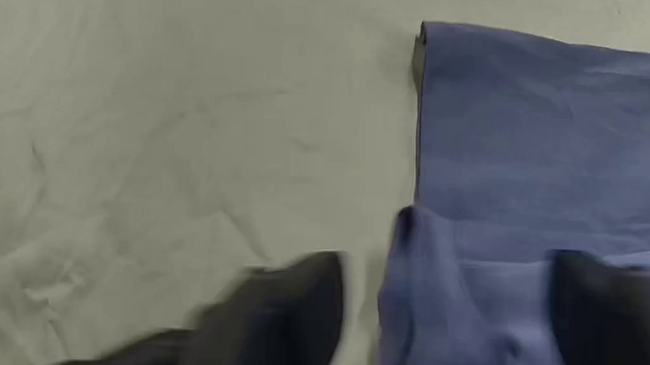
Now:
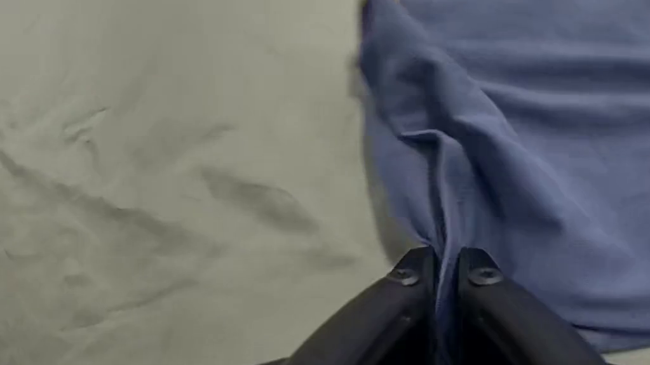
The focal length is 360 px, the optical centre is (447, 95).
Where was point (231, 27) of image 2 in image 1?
[200, 193]
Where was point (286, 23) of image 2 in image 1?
[269, 202]
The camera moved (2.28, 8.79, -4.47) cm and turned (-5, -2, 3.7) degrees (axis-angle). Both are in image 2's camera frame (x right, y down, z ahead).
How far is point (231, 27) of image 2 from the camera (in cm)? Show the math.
Match in image 1: (200, 193)
Lens distortion: too large to triangulate
Estimated depth ≈ 20.3 cm
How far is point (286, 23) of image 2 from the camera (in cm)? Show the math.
Match in image 1: (269, 202)
Lens distortion: too large to triangulate
Estimated depth ≈ 20.7 cm
